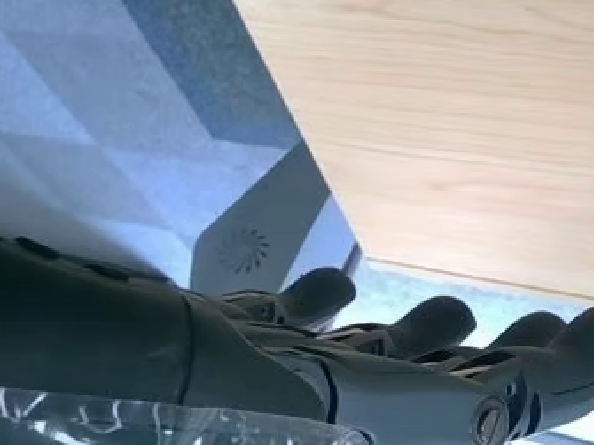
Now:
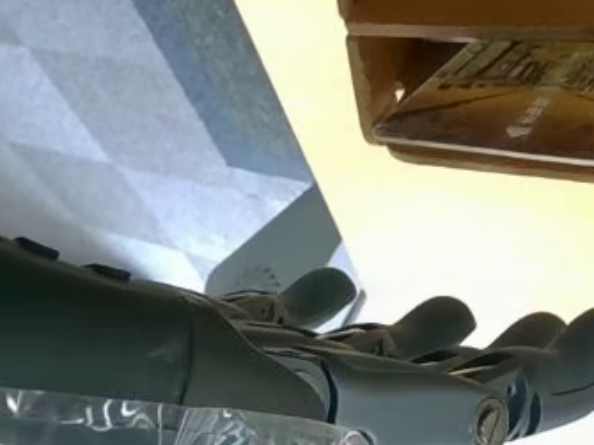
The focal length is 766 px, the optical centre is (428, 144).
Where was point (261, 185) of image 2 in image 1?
[248, 156]
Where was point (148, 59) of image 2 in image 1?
[124, 33]
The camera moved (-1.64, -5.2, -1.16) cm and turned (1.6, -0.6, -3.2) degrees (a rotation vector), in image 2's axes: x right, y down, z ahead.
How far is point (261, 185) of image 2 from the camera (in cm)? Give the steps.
In image 1: (248, 156)
Lens distortion: small
Corrected for the turn = (248, 156) rotated by (-1.6, 0.6, 3.2) degrees = (255, 168)
Shift in y = 168 - 185 = -17 px
Pixels from centre = 168 - 144 = 24 px
Depth = (focal length * move down - pixels from centre * move ahead) / shift = (766 * (-5.2) - 24 * (-1.16)) / (-17) = (-3983.2 - (-27.84)) / (-17) = -3955.36 / (-17) = 232.7 cm
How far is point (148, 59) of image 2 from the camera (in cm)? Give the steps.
In image 1: (124, 33)
Lens distortion: small
Corrected for the turn = (124, 33) rotated by (-1.6, 0.6, 3.2) degrees = (140, 39)
Shift in y = 39 - 59 = -20 px
Pixels from centre = 39 - 144 = -105 px
Depth = (focal length * move down - pixels from centre * move ahead) / shift = (766 * (-5.2) - (-105) * (-1.16)) / (-20) = (-3983.2 - 121.8) / (-20) = -4105 / (-20) = 205.2 cm
